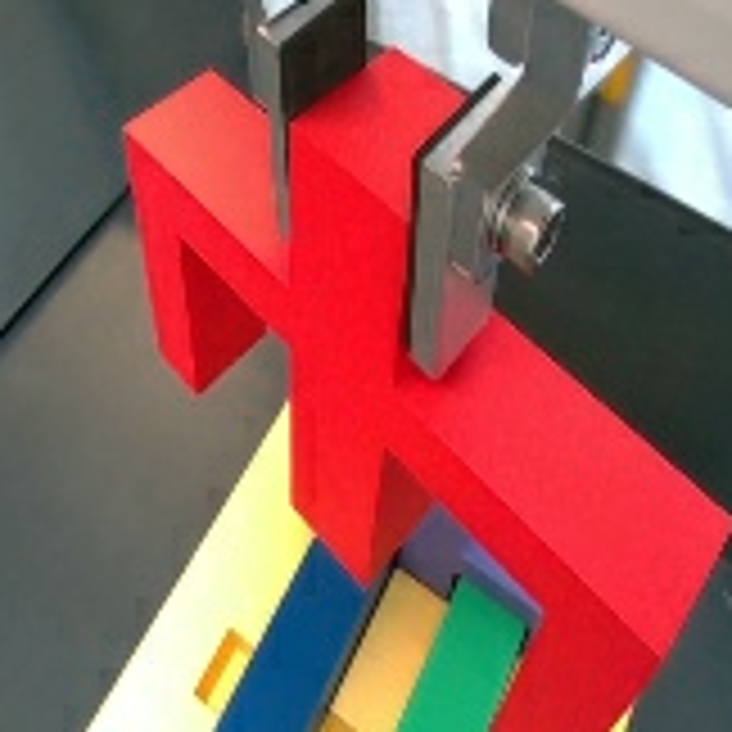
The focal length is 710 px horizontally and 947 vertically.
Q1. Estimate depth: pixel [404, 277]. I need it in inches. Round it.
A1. Depth: 5 in.

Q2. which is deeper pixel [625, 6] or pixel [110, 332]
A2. The more distant is pixel [110, 332].

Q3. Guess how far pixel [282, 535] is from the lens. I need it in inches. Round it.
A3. About 16 in.

